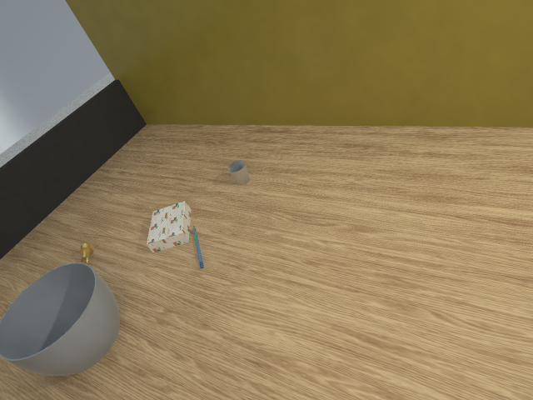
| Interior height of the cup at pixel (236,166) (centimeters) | 5 |
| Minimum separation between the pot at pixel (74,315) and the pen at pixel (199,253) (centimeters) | 17 |
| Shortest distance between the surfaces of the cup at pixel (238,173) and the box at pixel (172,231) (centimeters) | 13 |
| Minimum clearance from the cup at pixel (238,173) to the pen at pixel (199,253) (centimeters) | 15 |
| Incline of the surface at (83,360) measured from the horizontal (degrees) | 73 |
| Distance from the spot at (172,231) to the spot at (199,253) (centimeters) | 9 |
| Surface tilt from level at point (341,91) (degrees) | 90 |
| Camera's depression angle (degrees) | 39 |
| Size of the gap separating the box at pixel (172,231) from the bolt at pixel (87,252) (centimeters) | 16 |
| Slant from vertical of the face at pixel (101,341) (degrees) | 15 |
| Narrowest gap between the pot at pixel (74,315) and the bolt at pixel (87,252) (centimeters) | 10 |
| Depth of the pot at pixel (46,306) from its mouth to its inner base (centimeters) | 11 |
